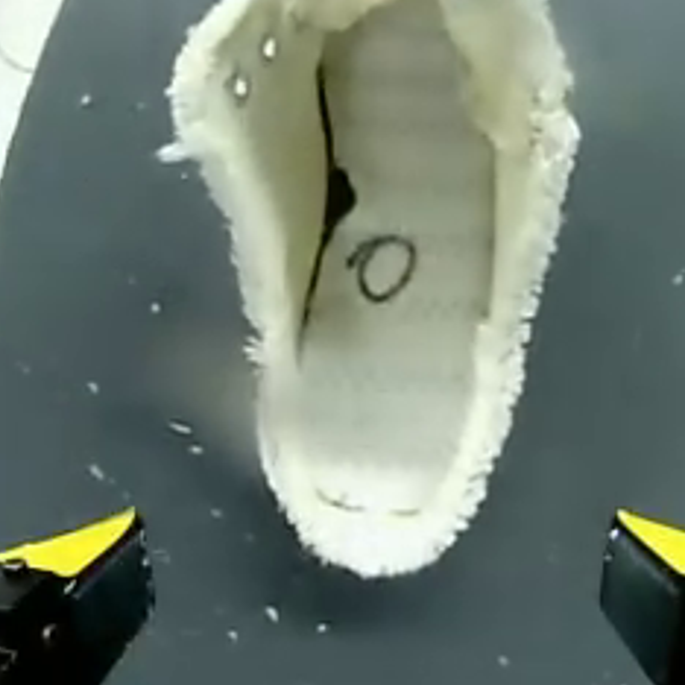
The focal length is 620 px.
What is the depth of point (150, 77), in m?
0.240
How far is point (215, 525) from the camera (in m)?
0.202
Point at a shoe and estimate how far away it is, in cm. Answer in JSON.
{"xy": [370, 92], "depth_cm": 23.5}
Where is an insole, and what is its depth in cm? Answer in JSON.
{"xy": [402, 276], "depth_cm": 21.5}
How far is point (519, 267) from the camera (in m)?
0.147
